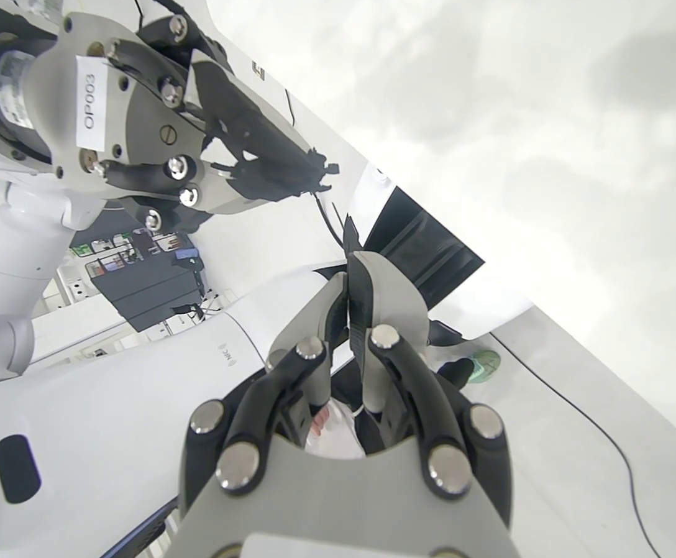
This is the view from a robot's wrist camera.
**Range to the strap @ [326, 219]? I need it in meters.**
around 1.676 meters

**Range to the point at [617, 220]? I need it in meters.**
around 0.217 meters

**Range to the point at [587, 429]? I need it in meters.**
around 1.018 meters

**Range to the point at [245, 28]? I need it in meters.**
around 0.451 meters

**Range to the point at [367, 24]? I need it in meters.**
around 0.299 meters

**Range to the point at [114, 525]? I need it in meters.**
around 0.326 meters

